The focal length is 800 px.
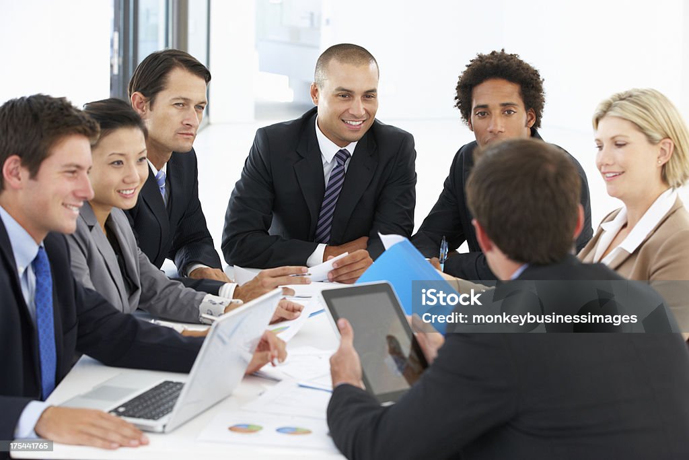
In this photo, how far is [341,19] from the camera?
14891 mm

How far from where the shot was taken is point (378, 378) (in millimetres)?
1753

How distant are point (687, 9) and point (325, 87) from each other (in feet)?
25.3

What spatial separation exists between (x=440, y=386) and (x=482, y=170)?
39 centimetres

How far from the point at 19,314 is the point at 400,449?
0.91 meters

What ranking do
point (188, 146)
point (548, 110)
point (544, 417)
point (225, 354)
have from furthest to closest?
1. point (548, 110)
2. point (188, 146)
3. point (225, 354)
4. point (544, 417)

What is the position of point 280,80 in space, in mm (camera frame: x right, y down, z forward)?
(-1283, -2983, 16000)

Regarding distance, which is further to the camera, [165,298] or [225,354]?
[165,298]

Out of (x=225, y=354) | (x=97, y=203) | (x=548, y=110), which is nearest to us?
(x=225, y=354)

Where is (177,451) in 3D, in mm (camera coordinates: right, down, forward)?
(-319, 423, 1530)

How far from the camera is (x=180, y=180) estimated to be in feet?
11.3

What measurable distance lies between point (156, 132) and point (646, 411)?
2.41 meters

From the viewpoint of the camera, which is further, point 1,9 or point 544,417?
point 1,9

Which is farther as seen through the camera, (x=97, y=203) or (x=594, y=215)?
(x=594, y=215)

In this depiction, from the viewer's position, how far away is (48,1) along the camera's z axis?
4.06m

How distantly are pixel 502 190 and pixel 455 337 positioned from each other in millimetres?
271

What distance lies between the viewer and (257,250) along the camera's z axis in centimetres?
343

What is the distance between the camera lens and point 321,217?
3.65 metres

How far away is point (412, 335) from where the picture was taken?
1.87 metres

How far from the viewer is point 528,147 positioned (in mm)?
1437

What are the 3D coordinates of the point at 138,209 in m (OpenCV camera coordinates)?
(-0.78, -0.08, 3.03)

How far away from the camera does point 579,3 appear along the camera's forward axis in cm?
1352

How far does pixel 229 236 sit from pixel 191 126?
0.52m
